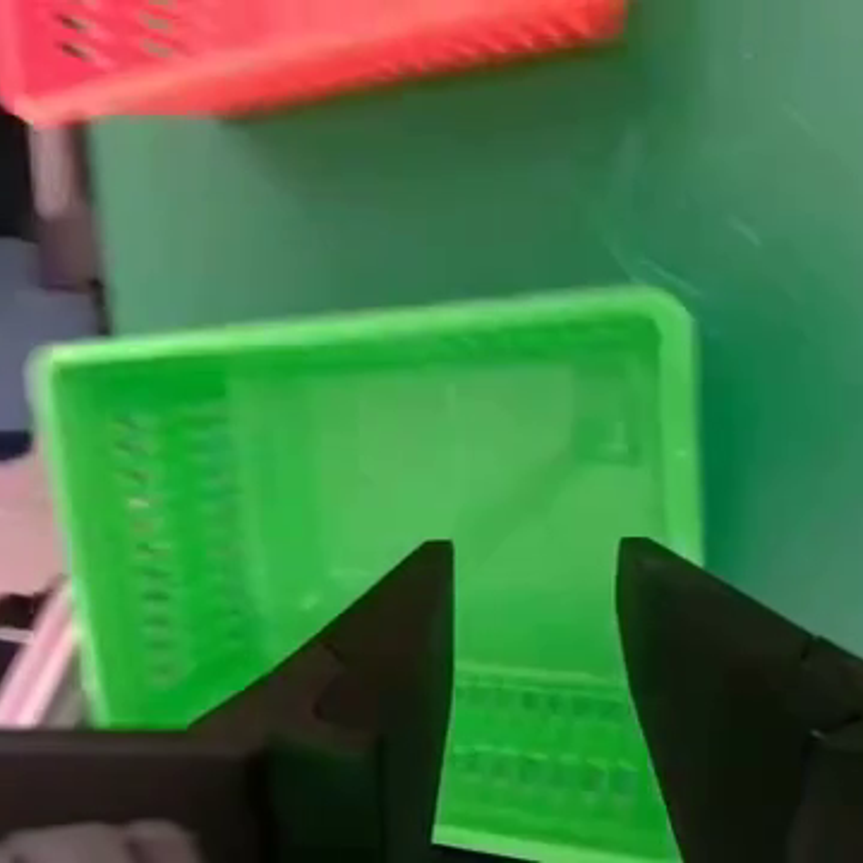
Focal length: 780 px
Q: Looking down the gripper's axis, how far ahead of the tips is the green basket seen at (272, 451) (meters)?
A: approximately 0.133 m
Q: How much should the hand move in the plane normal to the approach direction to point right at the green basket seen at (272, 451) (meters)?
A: 0.069 m to the left and 0.036 m down
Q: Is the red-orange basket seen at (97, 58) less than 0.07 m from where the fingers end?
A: nope
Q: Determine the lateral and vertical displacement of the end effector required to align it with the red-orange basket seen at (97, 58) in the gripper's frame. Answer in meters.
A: 0.101 m to the left and 0.076 m up
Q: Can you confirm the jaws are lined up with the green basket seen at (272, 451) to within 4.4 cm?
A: nope
